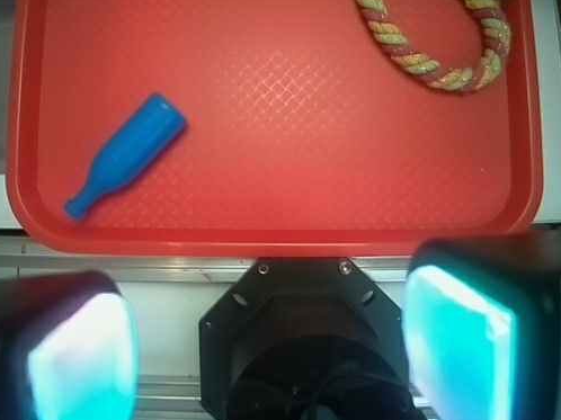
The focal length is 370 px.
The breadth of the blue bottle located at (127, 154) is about 3.3 centimetres.
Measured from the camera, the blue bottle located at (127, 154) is 27.0 centimetres away.
